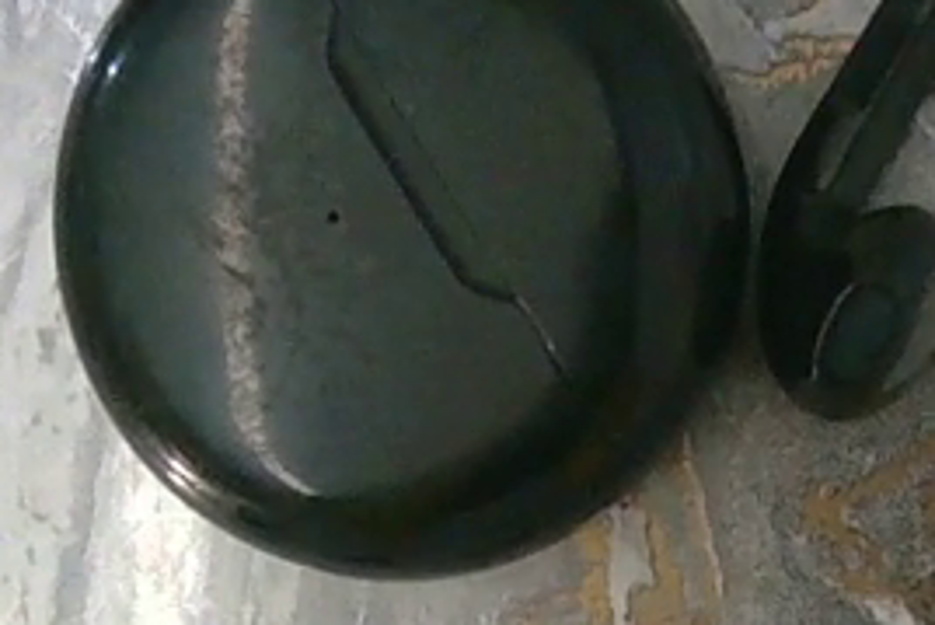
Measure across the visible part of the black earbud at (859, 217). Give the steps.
Real span ~ 3.0 cm
Edge pixels: (842, 418), (879, 1)
Apparent span = sqrt((879 - 842)**2 + (418 - 1)**2) = 419 px
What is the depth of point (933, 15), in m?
0.094
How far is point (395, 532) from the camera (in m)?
0.094
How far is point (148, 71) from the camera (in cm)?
9.1
